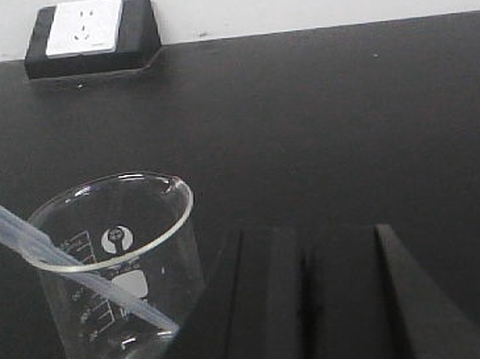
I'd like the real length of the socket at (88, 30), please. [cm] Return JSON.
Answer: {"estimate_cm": 15.2}
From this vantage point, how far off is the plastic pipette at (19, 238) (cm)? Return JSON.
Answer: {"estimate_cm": 26.3}
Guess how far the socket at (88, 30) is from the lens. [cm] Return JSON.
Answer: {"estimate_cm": 79.3}
